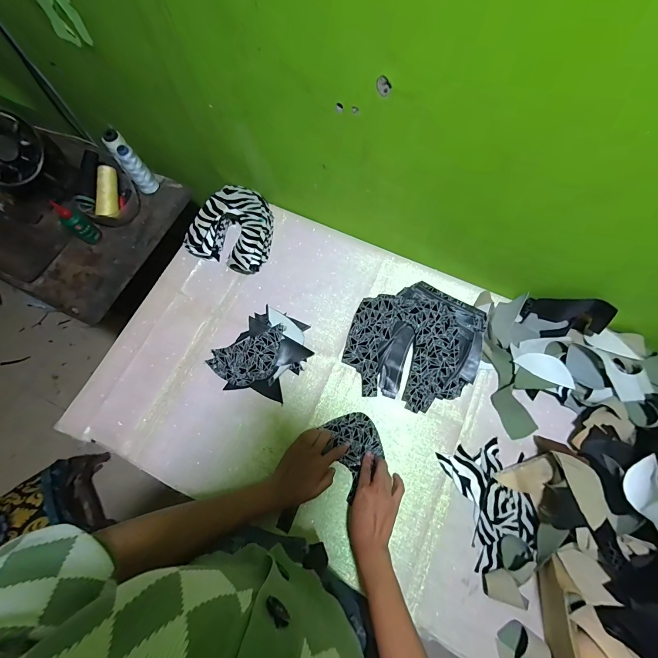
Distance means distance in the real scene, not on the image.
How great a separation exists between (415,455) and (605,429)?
1.028 feet

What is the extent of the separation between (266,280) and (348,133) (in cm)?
33.4

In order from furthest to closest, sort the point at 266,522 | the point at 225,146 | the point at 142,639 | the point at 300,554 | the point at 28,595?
the point at 225,146 → the point at 266,522 → the point at 300,554 → the point at 28,595 → the point at 142,639

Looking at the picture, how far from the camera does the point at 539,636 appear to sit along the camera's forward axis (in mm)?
506

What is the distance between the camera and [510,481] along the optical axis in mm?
568

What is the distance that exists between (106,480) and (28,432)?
480mm

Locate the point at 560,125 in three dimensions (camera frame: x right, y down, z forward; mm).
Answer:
(281, -246, 395)

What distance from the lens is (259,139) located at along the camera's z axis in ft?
2.041

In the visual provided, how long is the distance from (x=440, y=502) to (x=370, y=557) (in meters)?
0.180

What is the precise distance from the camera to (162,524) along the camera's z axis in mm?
357

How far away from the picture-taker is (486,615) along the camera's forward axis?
514 millimetres

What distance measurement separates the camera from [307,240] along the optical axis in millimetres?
744

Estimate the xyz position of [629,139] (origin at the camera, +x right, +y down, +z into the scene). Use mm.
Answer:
(340, -215, 369)

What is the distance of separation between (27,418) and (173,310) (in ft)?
4.430

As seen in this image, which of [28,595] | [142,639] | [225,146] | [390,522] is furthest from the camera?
[225,146]

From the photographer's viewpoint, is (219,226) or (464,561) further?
(219,226)

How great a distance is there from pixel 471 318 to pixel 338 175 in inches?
14.46

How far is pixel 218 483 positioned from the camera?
0.583 metres

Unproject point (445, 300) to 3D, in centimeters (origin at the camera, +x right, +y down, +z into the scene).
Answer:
(23.0, -5.6, 64.5)

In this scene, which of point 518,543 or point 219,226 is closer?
point 518,543

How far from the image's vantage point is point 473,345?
599 mm

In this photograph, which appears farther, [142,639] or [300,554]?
[300,554]

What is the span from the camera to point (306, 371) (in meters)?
0.647
